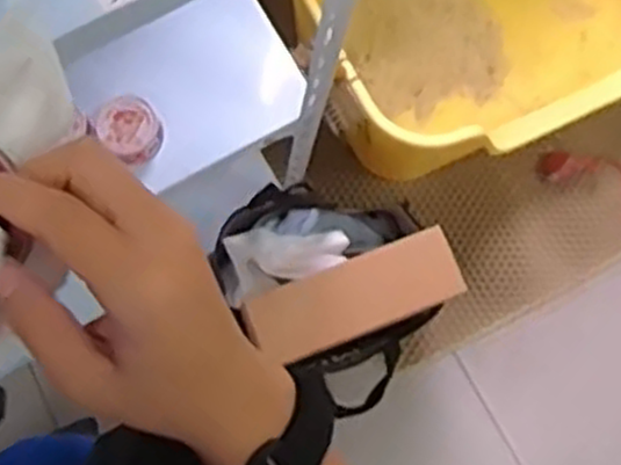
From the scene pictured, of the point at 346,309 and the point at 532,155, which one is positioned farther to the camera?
the point at 532,155

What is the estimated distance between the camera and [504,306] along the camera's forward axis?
1417mm

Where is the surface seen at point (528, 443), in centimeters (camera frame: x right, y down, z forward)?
(33.0, 31.9, 138.1)

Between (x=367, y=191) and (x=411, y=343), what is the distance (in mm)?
247

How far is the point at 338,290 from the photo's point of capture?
1046 mm

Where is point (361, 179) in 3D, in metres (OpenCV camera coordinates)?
(0.079, -0.084, 1.379)

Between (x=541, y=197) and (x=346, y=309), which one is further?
(x=541, y=197)

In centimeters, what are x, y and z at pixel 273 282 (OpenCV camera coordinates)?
(-4.6, 6.0, 107.6)

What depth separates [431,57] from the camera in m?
1.45

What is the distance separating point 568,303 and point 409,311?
1.553 ft

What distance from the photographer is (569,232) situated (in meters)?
1.43

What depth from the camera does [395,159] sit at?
1383mm

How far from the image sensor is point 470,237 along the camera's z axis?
1429 mm

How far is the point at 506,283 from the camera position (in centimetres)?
142.1

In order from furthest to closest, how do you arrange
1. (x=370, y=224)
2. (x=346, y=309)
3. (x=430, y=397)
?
(x=430, y=397), (x=370, y=224), (x=346, y=309)

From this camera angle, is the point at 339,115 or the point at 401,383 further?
the point at 401,383

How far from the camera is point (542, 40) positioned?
1.53 m

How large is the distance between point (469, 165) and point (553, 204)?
0.476 ft

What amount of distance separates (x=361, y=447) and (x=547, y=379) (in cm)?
30.6

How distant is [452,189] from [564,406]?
1.233 ft

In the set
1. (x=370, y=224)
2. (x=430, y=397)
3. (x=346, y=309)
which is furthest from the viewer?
(x=430, y=397)

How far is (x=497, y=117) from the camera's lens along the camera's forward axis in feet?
4.81

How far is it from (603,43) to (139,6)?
1145 mm
